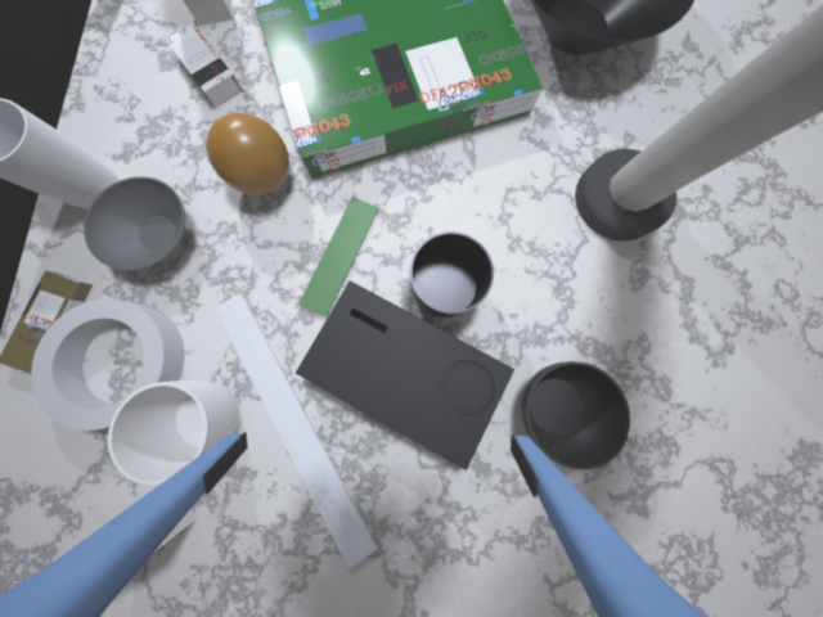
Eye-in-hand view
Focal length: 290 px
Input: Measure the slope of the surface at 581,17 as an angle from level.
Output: 0°
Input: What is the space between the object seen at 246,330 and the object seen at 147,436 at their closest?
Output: 0.02 m
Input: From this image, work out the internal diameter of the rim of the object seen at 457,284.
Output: 0.06 m
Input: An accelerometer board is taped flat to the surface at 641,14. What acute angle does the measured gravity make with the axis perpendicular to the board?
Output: 47°
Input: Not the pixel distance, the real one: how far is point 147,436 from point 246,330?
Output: 0.11 m
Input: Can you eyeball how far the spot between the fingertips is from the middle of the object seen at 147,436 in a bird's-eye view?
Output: 0.18 m
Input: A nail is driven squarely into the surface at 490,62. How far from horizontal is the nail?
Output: 90°
